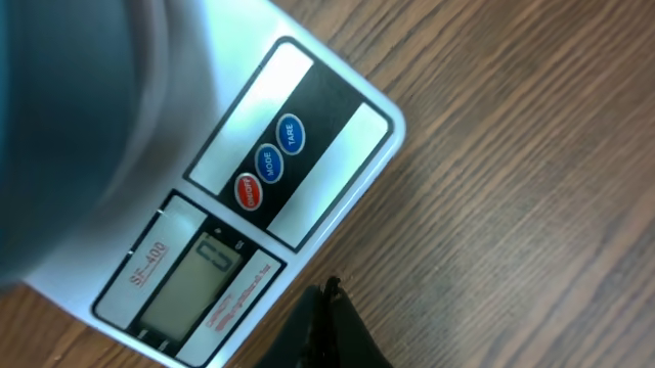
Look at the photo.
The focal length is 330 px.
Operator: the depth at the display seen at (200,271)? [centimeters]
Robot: 14.0 cm
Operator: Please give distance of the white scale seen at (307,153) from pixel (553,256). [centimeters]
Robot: 12.4 cm
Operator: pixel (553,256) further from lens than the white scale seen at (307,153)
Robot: yes
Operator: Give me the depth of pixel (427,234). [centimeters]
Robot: 15.4 cm
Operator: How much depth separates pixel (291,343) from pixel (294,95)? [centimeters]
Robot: 6.5 cm
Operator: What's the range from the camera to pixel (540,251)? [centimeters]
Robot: 15.4 cm
